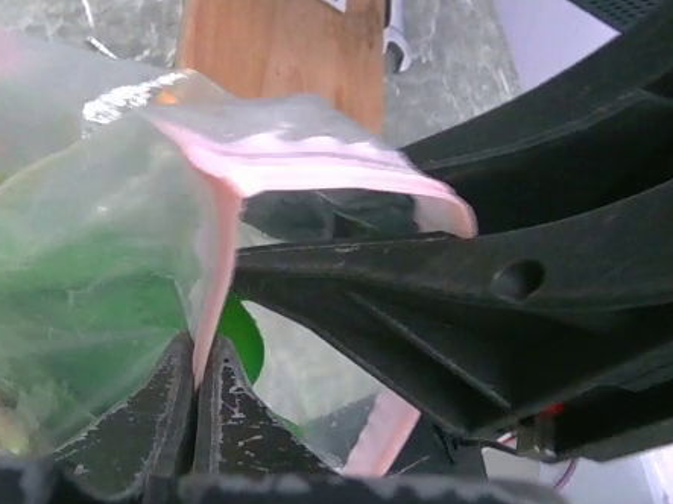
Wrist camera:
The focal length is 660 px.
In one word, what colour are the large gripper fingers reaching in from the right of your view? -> Black
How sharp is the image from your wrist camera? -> Slightly soft and grainy
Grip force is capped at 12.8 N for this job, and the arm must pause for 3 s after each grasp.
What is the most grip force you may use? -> 12.8 N
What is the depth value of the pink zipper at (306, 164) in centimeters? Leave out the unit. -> 12.5
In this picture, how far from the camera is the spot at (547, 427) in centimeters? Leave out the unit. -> 16.6
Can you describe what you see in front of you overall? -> A translucent bag with a coloured zip edge is being held open by dark gripper fingers, with something green showing through it. Behind it are a piece of wood and part of a metal wrench on a grey surface.
